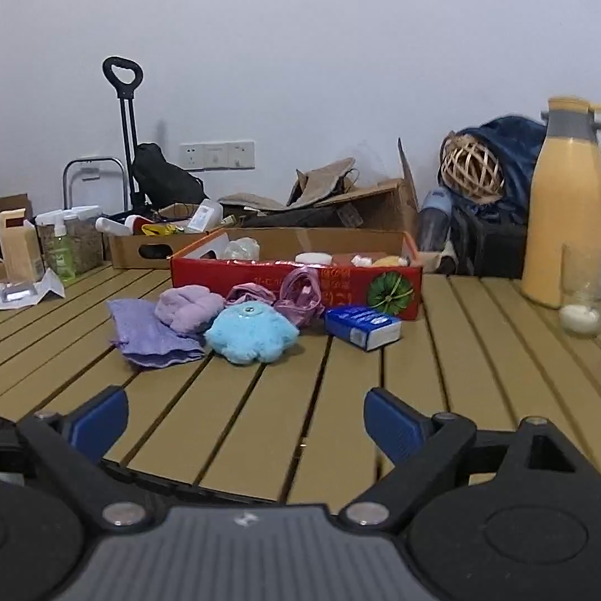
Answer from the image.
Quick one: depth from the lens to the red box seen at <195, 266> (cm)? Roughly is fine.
about 53 cm
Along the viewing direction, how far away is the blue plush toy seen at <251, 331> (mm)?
about 410 mm
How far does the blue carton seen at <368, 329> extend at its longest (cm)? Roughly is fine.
about 9 cm
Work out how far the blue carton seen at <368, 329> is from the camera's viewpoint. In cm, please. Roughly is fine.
about 41 cm
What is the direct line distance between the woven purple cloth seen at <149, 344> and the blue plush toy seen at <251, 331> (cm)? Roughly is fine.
about 10 cm
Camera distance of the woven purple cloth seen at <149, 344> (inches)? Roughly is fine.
about 16 in
